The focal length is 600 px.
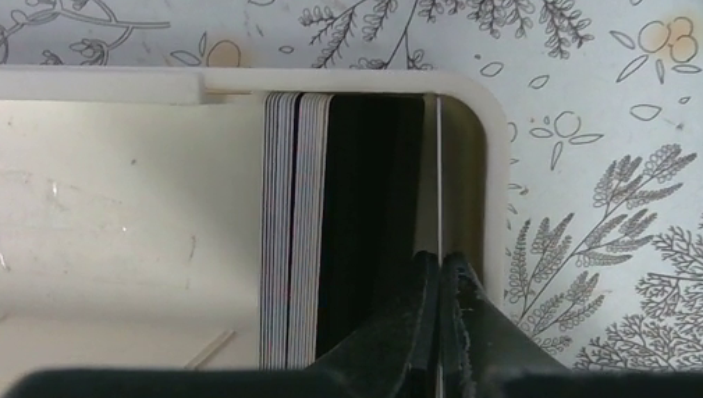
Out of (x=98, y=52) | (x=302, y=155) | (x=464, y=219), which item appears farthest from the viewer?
(x=98, y=52)

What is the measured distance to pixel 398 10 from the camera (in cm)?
18.8

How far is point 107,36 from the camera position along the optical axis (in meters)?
0.21

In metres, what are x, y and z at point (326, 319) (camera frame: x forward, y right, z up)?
(0.153, -0.006, -0.030)

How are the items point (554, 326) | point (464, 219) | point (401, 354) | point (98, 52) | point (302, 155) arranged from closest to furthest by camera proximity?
point (401, 354)
point (302, 155)
point (464, 219)
point (554, 326)
point (98, 52)

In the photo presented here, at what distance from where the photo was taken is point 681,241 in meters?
0.18

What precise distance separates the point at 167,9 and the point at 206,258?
83mm

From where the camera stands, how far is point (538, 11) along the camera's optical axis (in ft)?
0.58

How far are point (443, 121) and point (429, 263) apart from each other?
0.176ft

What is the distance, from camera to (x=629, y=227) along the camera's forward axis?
181 millimetres

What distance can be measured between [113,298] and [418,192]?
0.391ft

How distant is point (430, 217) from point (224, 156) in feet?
0.24

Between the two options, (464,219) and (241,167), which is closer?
(464,219)

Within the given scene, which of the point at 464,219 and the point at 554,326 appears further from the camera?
the point at 554,326

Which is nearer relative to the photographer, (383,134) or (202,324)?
(383,134)

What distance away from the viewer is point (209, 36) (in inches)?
8.06

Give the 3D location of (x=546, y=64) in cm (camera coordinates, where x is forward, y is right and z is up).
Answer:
(17.9, 6.0, 4.2)

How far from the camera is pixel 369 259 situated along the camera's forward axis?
0.533 ft

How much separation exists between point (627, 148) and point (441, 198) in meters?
0.06

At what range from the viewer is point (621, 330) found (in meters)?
0.19

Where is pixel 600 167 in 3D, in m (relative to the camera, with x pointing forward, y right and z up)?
(0.181, 0.078, 0.010)

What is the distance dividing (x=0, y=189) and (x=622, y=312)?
21.8 centimetres

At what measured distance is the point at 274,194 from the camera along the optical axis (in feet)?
0.49
